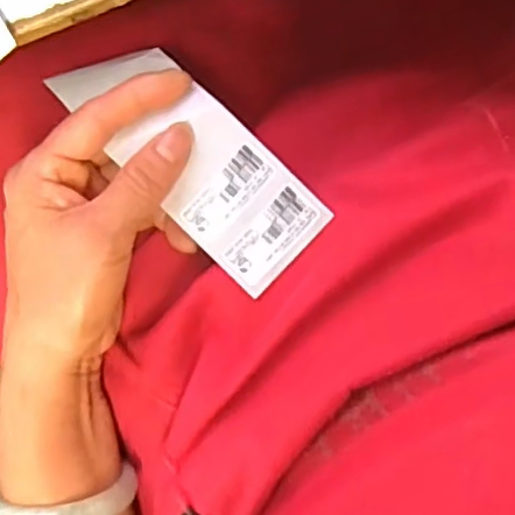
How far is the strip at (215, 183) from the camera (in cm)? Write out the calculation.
Edges: (93, 64), (292, 263)
Physical size ≈ 12.7 cm
Apparent size = √((292 - 93)² + (263 - 64)²) = 281 px
Focal length ≈ 700 px
Depth = focal length · physical size / apparent size = 700 · 12.7 / 281 = 31.6 cm
